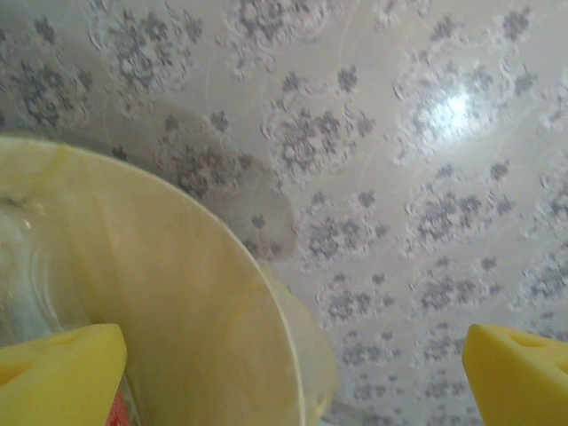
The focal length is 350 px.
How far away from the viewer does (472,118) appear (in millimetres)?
206

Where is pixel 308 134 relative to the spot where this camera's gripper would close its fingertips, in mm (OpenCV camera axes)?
(12, -87, 135)

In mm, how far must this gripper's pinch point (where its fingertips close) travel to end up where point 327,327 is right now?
279

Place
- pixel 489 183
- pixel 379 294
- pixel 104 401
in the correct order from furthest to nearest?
pixel 379 294 → pixel 489 183 → pixel 104 401

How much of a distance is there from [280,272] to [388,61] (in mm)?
194

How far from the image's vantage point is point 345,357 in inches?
15.21

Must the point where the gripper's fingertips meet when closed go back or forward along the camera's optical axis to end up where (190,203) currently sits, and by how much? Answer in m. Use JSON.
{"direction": "forward", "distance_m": 0.133}

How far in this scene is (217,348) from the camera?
0.730ft

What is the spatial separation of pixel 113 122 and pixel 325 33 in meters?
0.157

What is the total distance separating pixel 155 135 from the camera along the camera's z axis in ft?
0.802

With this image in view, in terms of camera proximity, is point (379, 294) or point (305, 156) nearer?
point (305, 156)

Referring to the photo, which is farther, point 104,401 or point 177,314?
point 177,314

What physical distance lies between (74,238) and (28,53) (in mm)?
122

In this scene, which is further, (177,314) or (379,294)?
(379,294)

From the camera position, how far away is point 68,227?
22.9 cm

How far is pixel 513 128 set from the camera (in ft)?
0.677

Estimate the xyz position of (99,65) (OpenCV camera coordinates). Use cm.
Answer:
(-11.9, -9.4, 21.8)

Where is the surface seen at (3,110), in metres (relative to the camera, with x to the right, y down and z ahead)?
(-0.206, -0.075, 0.249)

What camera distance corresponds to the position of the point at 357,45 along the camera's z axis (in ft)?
0.626

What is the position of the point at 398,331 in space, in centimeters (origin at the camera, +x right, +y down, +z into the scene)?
(11.0, 11.7, 34.4)

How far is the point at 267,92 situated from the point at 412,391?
1.265 ft

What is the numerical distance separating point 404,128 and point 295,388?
0.532 ft

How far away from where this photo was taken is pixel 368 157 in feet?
0.762

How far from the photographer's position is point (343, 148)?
231mm

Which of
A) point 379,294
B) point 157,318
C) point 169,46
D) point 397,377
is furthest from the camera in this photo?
point 397,377

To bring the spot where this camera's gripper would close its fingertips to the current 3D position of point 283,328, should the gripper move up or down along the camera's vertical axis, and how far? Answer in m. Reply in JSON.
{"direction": "down", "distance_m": 0.028}

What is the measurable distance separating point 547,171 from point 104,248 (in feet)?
0.985
